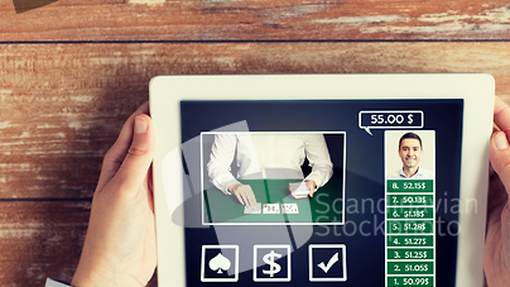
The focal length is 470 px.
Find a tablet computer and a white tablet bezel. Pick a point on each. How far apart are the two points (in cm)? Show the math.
Tablet computer: at (321, 196), depth ≈ 34.2 cm
White tablet bezel: at (323, 91), depth ≈ 33.8 cm
Offset across the image ≈ 7.5 cm
Depth offset = 34.2 − 33.8 = 0.4 cm
Total distance = √(offset across the image² + depth offset²) = √(7.5² + 0.4²) = 7.5 cm
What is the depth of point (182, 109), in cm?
33.6
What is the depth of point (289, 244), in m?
0.346
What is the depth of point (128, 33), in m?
0.356
